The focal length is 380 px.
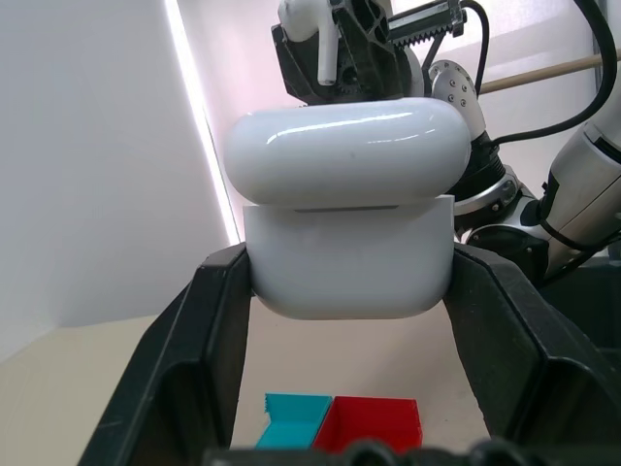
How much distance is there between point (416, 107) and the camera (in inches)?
2.90

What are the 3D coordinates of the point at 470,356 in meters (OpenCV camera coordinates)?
(0.034, 0.026, 0.082)

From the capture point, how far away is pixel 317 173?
7.4 centimetres

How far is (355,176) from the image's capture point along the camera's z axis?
0.244 feet

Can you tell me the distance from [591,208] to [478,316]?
27.6cm

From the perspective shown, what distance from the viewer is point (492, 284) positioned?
0.241ft

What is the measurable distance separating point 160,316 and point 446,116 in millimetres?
65

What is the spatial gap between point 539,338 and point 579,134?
295 mm

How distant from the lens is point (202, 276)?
0.259ft

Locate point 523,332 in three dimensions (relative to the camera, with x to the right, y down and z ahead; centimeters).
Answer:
(3.5, 1.6, 6.2)

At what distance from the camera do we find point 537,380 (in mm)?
60

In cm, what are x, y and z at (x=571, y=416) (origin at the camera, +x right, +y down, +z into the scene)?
(4.2, 2.9, 6.1)

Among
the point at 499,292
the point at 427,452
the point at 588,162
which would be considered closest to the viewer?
the point at 427,452

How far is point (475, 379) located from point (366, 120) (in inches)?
2.24

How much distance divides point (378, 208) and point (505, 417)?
0.154 ft

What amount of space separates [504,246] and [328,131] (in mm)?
305

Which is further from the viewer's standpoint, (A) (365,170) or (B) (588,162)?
(B) (588,162)

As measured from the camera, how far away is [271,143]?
74mm

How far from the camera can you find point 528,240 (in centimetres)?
31.8

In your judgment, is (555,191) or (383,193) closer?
(383,193)

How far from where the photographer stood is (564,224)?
30.4 centimetres

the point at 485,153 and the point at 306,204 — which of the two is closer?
the point at 306,204

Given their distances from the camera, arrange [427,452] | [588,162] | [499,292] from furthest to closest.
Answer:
[588,162]
[499,292]
[427,452]
